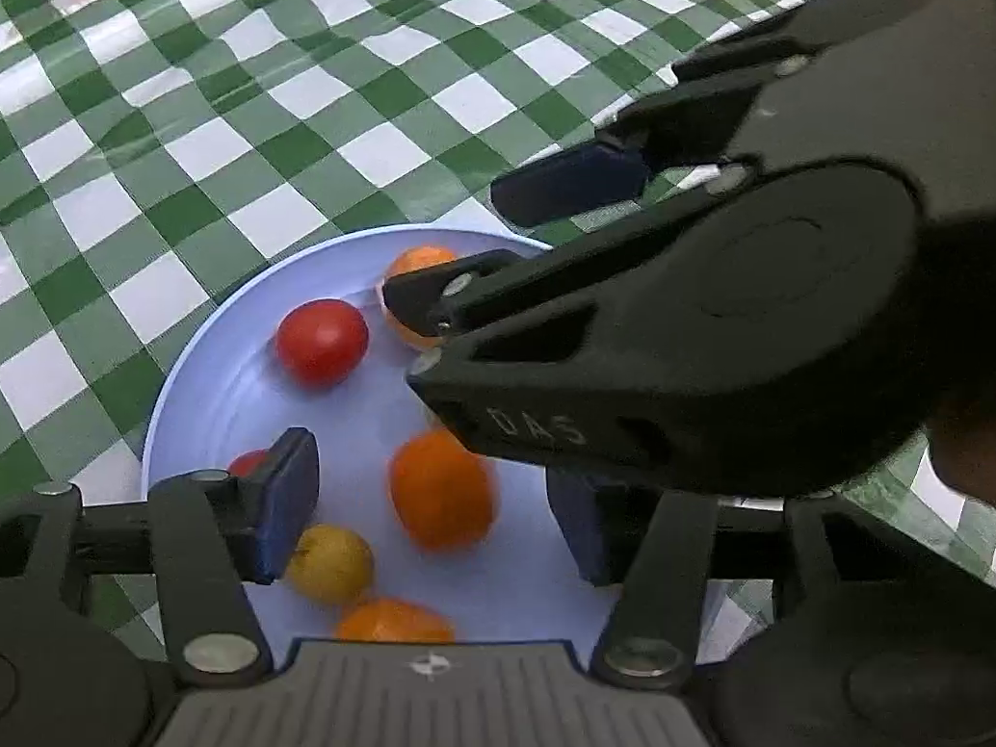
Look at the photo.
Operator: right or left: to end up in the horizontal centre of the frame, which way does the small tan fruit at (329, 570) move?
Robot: right
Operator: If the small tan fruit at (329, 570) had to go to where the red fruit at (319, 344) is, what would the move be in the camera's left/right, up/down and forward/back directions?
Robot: left: 0.4 inches; up: 2.6 inches; forward: 2.0 inches
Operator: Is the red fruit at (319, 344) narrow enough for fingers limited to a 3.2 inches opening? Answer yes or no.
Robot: yes
